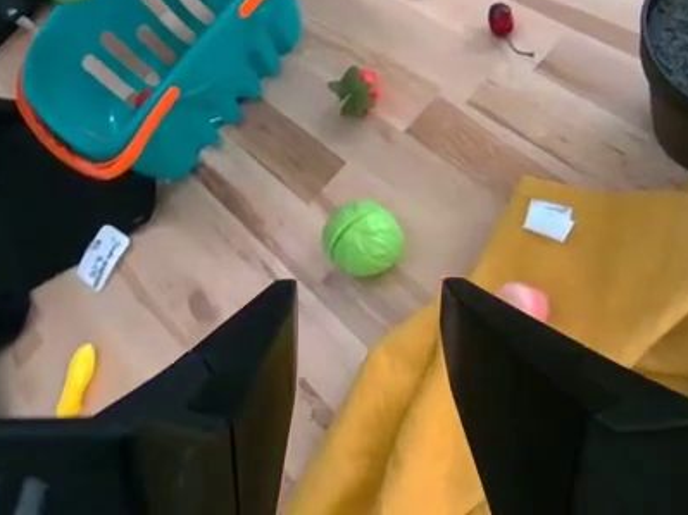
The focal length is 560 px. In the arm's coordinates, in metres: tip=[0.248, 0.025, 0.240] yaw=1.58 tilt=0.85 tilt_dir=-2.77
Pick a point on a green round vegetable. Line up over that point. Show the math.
Green round vegetable: pixel (364, 233)
Going straight down, the gripper lands at: (506, 404)
Error right in the image ~ -0.069 m
Error up in the image ~ 0.102 m
Image right, in the arm's axes = (cos(yaw), sin(yaw)) = (cos(1.58), sin(1.58)) = (-0.009, 1.000)
Image up, in the arm's axes = (-sin(yaw), cos(yaw)) = (-1.000, -0.009)
Move = error right * image right + error up * image up = -0.069 * (-0.009, 1.000) + 0.102 * (-1.000, -0.009) = (-0.101, -0.070) m
Goal = tip + move = (0.248, 0.025) + (-0.101, -0.070) = (0.147, -0.045) m
Distance to move = sqrt((-0.101)**2 + (-0.070)**2) = 0.123 m
Already lined up (within 0.02 m)? 0.123 >= 0.02, so no
